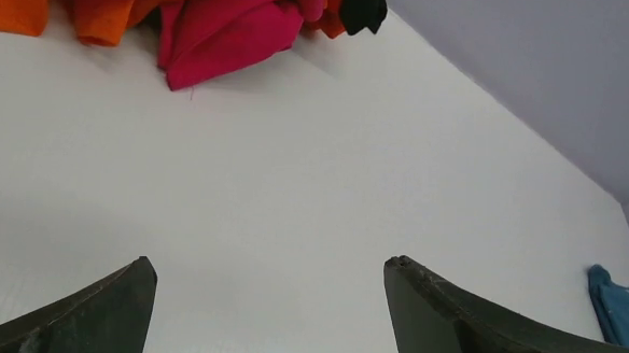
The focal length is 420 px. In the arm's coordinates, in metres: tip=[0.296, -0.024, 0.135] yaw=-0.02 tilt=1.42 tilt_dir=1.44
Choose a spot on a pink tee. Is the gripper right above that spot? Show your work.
Pink tee: pixel (232, 25)
Going straight down, the gripper lands at: (156, 331)
Error right in the image ≈ 0.007 m
Error up in the image ≈ 0.210 m
Image right, in the arm's axes = (cos(yaw), sin(yaw)) = (cos(-0.02), sin(-0.02)) = (1.000, -0.020)
Image up, in the arm's axes = (-sin(yaw), cos(yaw)) = (0.020, 1.000)
Move = error right × image right + error up × image up = 0.007 × (1.000, -0.020) + 0.210 × (0.020, 1.000) = (0.011, 0.210) m
Goal = tip + move = (0.296, -0.024) + (0.011, 0.210) = (0.307, 0.186) m
Distance to move = √(0.011² + 0.210²) = 0.210 m
Lined up (within 0.02 m)? 0.210 ≥ 0.02, so no
